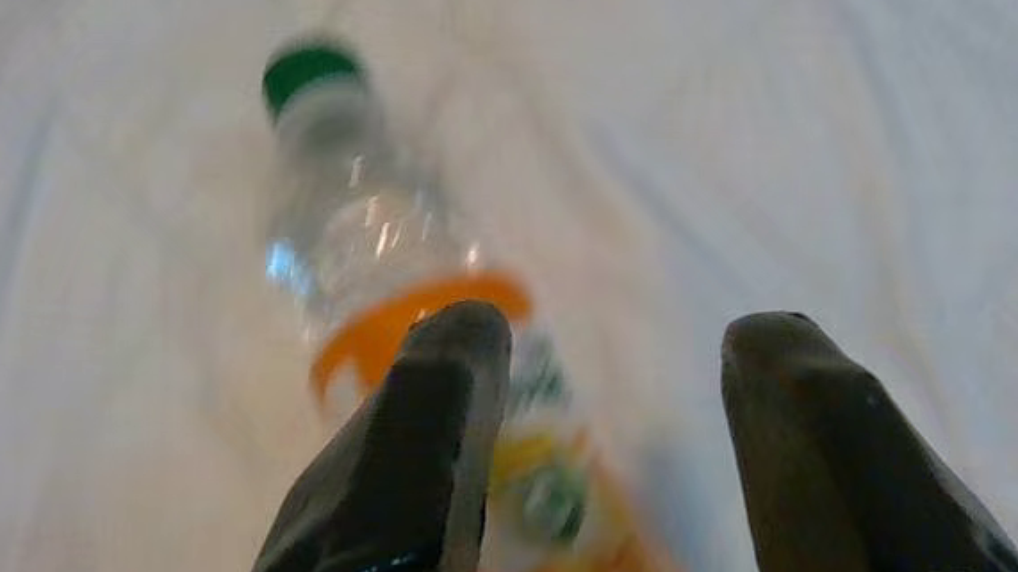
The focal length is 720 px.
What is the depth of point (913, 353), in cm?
21.3
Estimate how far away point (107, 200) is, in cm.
23.5
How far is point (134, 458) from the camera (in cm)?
19.9
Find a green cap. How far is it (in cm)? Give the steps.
Position in the image: (311, 72)
Endpoints: (262, 94), (349, 53)
Size in pixels = √((349 − 262)² + (94 − 53)²) = 96 px
True size ≈ 2.8 cm
Distance from the camera = focal length × true size / size in pixels = 720 × 2.8 / 96 = 21.0 cm
